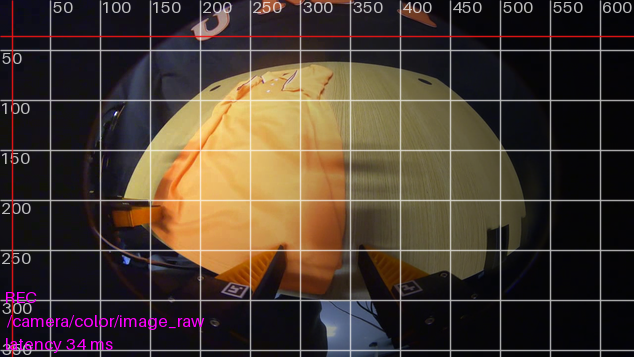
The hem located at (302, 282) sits 4.6 inches from the camera.
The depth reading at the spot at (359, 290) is 4.4 inches.
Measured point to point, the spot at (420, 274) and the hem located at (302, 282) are 3.9 inches apart.
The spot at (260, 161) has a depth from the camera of 7.5 inches.
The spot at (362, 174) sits 7.0 inches from the camera.
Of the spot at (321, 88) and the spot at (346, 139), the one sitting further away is the spot at (321, 88).
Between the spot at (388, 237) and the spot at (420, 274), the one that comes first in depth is the spot at (420, 274).
